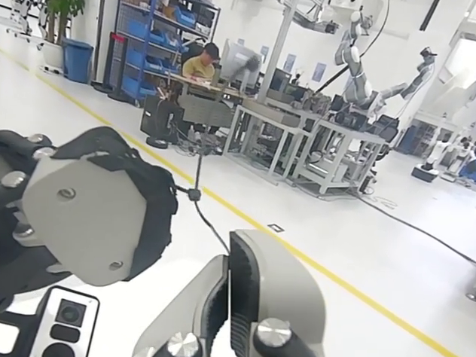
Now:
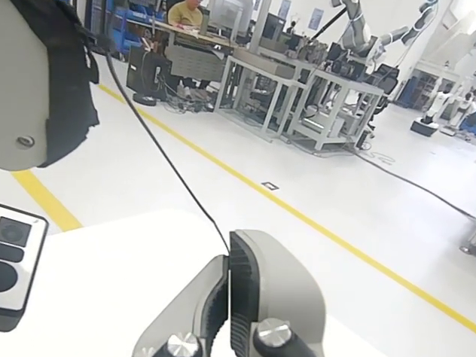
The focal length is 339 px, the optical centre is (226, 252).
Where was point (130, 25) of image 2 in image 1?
[147, 75]
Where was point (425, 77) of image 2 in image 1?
[424, 127]
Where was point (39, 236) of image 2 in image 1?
[92, 316]
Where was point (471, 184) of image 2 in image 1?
[474, 230]
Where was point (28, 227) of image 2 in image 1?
[83, 307]
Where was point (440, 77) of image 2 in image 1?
[438, 127]
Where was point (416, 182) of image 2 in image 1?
[419, 227]
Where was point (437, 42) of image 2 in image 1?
[434, 95]
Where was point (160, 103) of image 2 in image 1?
[171, 146]
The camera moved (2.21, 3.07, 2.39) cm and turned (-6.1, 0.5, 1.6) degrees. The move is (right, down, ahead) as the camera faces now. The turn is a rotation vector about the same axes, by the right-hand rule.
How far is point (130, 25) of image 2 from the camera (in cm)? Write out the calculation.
Match in image 1: (147, 75)
Lens distortion: small
Corrected for the turn = (147, 75) rotated by (6.1, -0.5, -1.6) degrees = (133, 28)
Parallax in x = 133 - 130 = 3 px, too small to triangulate
Depth by eye: about 419.4 cm
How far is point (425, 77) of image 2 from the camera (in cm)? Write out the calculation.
Match in image 1: (424, 127)
Lens distortion: small
Corrected for the turn = (424, 127) rotated by (6.1, -0.5, -1.6) degrees = (425, 79)
Parallax in y = 79 - 77 = 2 px, too small to triangulate
Depth by eye: about 599.2 cm
